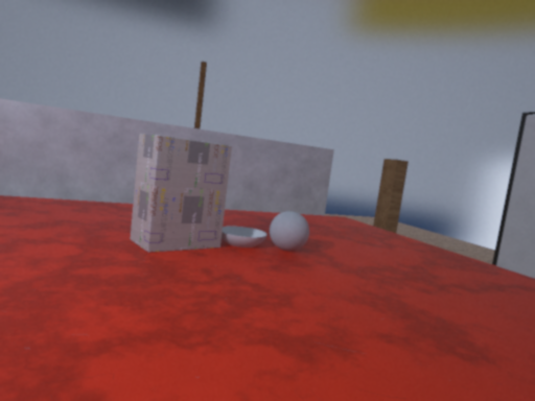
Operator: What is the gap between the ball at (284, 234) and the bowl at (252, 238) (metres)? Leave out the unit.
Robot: 0.006
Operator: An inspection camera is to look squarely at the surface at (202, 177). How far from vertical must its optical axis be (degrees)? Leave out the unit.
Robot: 90
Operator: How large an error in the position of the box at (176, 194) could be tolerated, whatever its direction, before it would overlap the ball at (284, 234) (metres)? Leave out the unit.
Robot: 0.082
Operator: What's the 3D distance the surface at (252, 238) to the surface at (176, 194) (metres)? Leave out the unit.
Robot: 0.143
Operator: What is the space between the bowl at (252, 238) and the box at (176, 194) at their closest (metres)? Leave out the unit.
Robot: 0.011
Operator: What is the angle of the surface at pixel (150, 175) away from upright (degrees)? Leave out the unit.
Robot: 1
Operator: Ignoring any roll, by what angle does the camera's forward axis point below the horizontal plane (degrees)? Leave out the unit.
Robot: 6
